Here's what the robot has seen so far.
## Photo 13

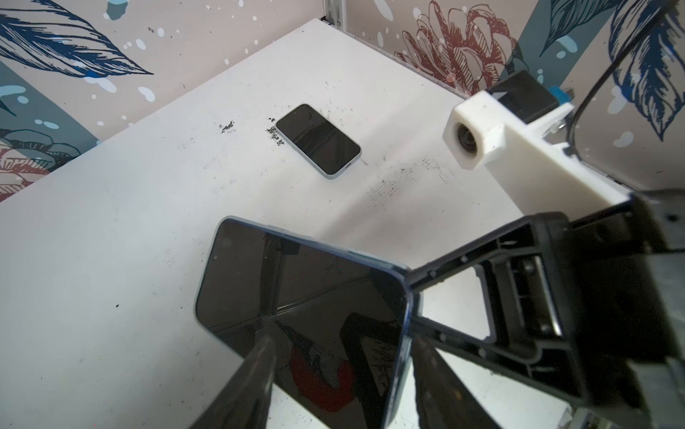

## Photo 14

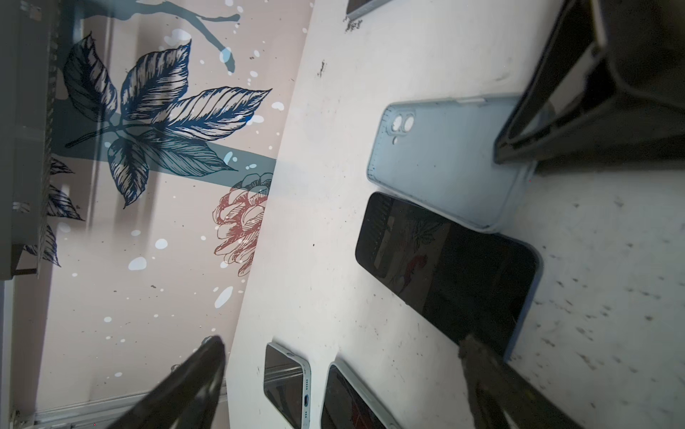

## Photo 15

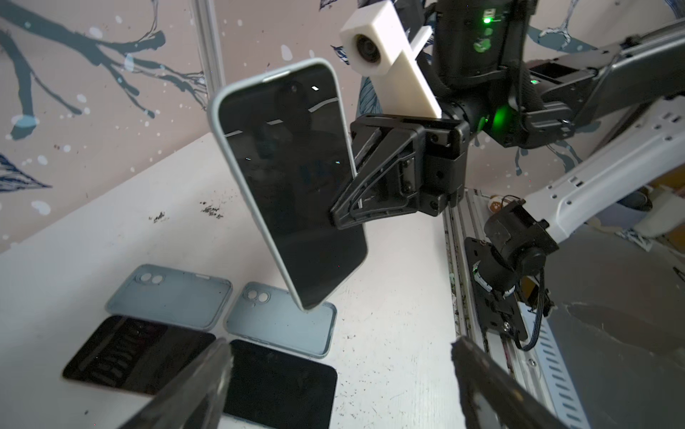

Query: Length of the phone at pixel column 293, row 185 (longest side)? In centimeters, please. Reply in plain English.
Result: Judging from the image, the phone at pixel column 293, row 185 is about 14.7cm long.
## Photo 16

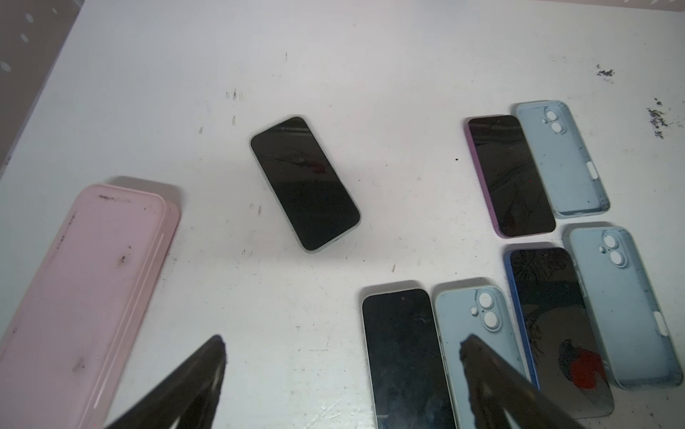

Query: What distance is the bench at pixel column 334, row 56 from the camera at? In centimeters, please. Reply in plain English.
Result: From where the picture was taken, the bench at pixel column 334, row 56 is about 34.2cm away.
